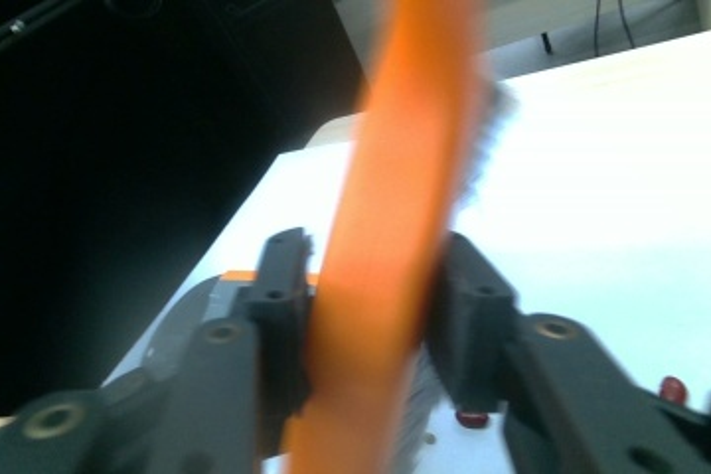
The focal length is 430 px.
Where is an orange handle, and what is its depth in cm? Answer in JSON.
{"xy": [399, 198], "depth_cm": 8.7}
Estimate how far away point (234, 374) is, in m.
0.061
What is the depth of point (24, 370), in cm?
97.4
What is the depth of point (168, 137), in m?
1.305
